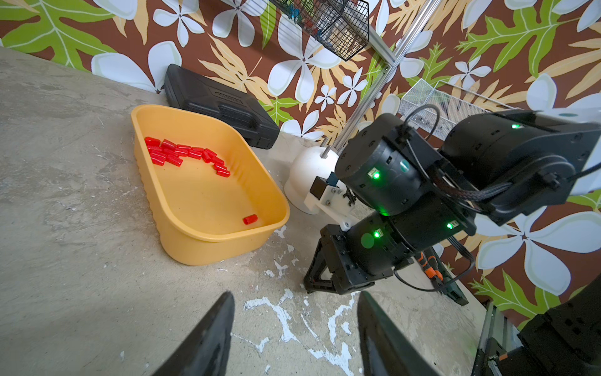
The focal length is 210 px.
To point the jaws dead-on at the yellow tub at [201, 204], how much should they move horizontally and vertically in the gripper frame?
14.1 centimeters to the left and 7.5 centimeters down
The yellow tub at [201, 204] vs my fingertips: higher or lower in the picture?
higher
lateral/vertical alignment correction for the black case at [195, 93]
20.8 centimeters to the left and 5.0 centimeters up
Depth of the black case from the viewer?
42.4 centimeters
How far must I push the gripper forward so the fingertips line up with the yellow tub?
19.9 centimeters
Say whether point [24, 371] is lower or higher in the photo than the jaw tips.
lower
